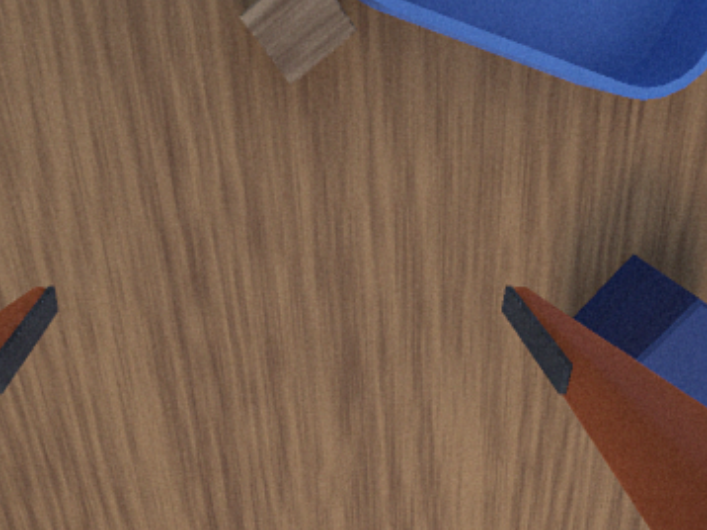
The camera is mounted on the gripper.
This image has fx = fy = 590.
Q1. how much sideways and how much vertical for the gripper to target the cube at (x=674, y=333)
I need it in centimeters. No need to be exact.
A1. Right 11 cm, down 4 cm

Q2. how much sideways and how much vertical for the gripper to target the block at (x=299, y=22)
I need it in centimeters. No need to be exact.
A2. Right 0 cm, up 5 cm

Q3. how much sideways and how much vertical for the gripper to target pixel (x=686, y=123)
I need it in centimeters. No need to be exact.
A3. Right 13 cm, up 2 cm

